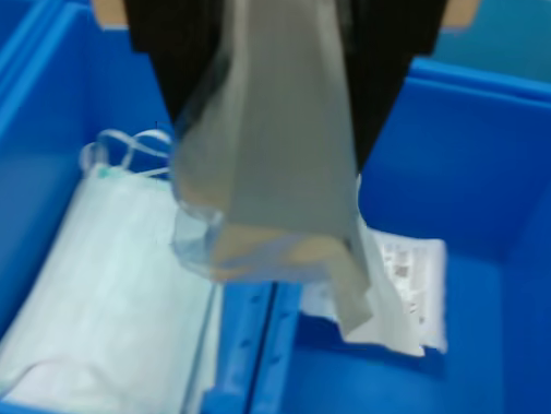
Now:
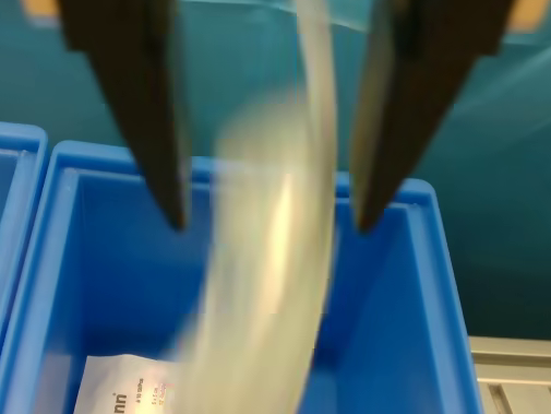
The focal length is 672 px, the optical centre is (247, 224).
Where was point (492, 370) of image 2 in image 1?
out of view
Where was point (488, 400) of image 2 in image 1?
out of view
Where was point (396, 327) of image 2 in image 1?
out of view
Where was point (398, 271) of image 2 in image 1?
out of view
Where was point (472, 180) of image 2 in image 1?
out of view
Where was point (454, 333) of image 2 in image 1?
out of view
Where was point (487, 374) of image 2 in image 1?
out of view
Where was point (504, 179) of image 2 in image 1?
out of view
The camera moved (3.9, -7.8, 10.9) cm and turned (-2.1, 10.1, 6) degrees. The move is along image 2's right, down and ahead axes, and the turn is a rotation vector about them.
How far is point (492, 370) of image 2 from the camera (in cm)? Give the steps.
Match in image 1: out of view, so can't triangulate
Depth ≈ 38.2 cm
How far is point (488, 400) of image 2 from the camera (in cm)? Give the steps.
Match in image 1: out of view, so can't triangulate
Depth ≈ 36.7 cm
